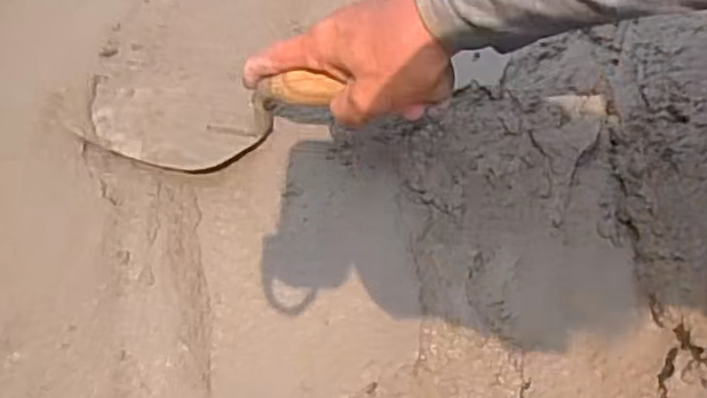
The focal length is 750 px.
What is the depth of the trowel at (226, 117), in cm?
53.5
